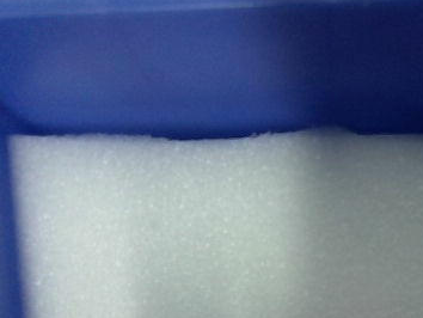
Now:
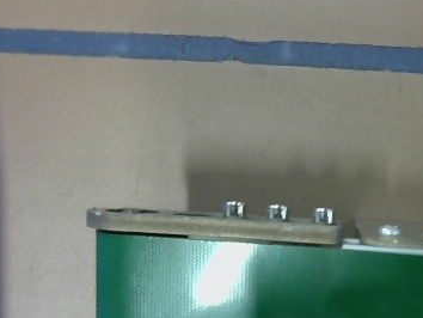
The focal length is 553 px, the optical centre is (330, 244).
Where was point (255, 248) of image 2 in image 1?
out of view
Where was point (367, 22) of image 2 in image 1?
out of view
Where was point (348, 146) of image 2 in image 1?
out of view
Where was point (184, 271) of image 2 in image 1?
out of view
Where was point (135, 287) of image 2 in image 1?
out of view
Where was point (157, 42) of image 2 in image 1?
out of view
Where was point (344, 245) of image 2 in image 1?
out of view
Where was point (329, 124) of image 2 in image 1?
out of view
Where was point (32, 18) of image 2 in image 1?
out of view
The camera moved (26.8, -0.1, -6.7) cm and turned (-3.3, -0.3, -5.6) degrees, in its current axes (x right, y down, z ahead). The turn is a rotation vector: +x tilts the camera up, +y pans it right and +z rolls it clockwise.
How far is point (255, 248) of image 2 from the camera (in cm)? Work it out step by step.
Match in image 1: out of view, so can't triangulate
Estimated depth ≈ 17.1 cm
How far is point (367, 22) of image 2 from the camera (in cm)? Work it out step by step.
Match in image 1: out of view, so can't triangulate
Estimated depth ≈ 22.8 cm
